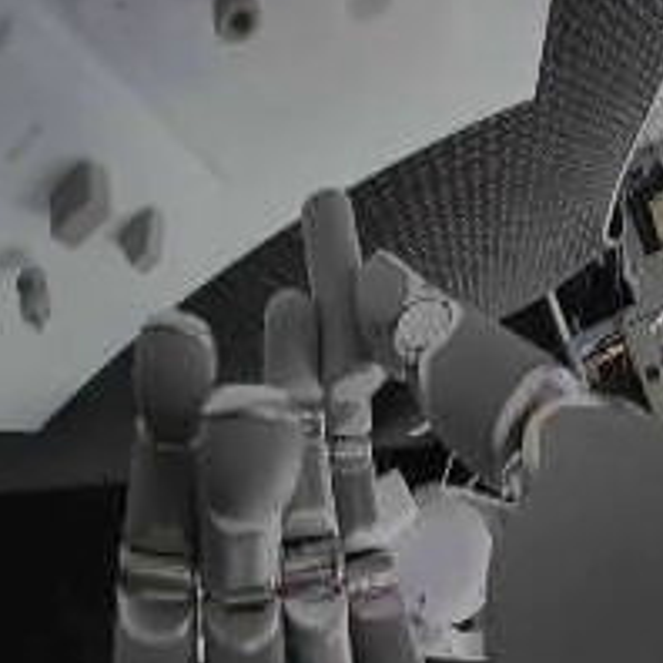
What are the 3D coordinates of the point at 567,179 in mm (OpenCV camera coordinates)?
(191, -112, 342)

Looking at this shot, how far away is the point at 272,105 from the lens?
0.19m

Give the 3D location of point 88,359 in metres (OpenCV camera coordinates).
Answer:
(-0.160, 0.008, 0.282)

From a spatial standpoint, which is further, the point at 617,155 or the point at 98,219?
the point at 617,155

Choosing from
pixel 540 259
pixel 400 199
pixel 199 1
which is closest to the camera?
pixel 199 1

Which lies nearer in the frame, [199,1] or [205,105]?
[199,1]

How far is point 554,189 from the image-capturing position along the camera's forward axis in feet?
1.15

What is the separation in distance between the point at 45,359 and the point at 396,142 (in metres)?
0.23

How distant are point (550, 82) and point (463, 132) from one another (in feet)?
0.19

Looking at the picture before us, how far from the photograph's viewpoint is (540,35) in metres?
0.20

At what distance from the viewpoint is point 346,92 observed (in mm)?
196

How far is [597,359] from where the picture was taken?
113.1 centimetres

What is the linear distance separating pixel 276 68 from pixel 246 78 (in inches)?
0.46

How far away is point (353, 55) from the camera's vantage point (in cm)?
17.8

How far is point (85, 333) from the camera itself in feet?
0.84

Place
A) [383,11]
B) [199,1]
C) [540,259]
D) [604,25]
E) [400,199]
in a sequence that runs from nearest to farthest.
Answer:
1. [199,1]
2. [383,11]
3. [604,25]
4. [400,199]
5. [540,259]

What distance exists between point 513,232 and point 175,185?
0.31m

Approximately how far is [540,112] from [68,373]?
0.33m

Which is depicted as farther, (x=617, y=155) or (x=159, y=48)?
(x=617, y=155)

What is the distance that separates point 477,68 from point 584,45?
0.224 ft

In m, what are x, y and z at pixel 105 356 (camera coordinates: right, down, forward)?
(-0.152, 0.007, 0.290)

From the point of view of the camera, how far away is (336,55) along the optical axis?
0.18m

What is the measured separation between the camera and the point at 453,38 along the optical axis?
186 mm
